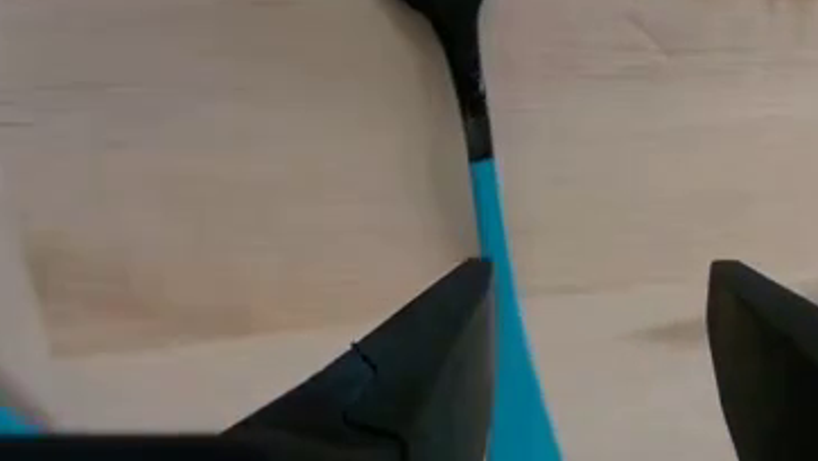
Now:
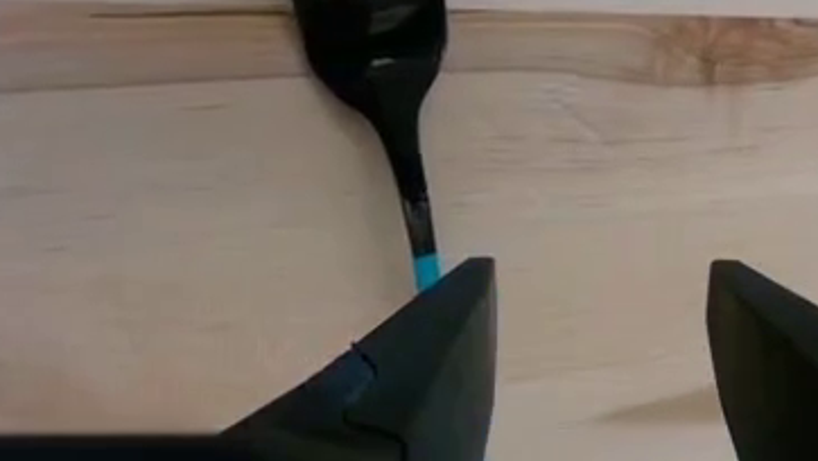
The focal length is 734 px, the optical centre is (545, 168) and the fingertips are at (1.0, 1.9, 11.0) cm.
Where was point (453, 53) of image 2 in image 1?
out of view
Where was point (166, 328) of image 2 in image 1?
[231, 229]
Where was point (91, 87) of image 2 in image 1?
out of view
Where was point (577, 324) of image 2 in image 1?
[627, 238]
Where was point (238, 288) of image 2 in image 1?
[300, 192]
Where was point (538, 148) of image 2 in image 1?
[597, 55]
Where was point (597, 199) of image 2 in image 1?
[654, 111]
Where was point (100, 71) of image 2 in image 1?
out of view
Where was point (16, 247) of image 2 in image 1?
[85, 141]
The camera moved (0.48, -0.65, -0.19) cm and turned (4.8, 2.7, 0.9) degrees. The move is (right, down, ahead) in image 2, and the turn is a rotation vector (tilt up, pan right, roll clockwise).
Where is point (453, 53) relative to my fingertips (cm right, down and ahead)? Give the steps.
Match in image 1: out of view, so can't triangulate
Depth ≈ 14.0 cm
Right of the camera = (x - centre x) · depth / focal length = (453 - 545) · 14.0 / 734 = -1.8 cm
Down from the camera = (y - centre y) · depth / focal length = (53 - 168) · 14.0 / 734 = -2.2 cm
Offset = (right, down, depth) - fingertips = (-1.8, -2.2, 14.0) - (1.0, 1.9, 11.0) = (-2.8, -4.1, 3.0) cm
Between the fingers? no
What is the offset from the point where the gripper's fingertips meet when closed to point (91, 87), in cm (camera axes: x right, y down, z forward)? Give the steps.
Match in image 1: out of view, so can't triangulate
Depth ≈ 11.9 cm
Right of the camera = (x - centre x) · depth / focal length = (91 - 545) · 11.9 / 734 = -7.4 cm
Down from the camera = (y - centre y) · depth / focal length = (87 - 168) · 11.9 / 734 = -1.3 cm
Offset = (right, down, depth) - fingertips = (-7.4, -1.3, 11.9) - (1.0, 1.9, 11.0) = (-8.4, -3.2, 0.9) cm
Between the fingers? no
